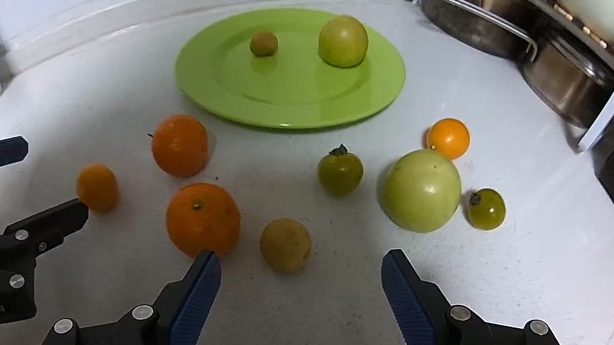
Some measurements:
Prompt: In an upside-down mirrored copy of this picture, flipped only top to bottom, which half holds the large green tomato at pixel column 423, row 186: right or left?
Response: Right

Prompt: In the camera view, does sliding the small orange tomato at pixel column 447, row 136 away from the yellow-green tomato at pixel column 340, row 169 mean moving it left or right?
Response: Right

